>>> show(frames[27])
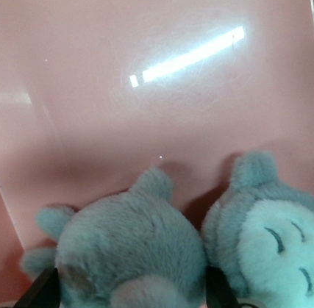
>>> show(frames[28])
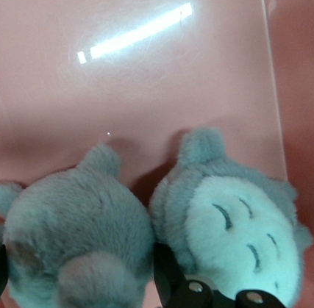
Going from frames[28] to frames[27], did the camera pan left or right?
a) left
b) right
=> a
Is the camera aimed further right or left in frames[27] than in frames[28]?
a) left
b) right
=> a
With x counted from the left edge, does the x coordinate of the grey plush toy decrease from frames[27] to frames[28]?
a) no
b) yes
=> b
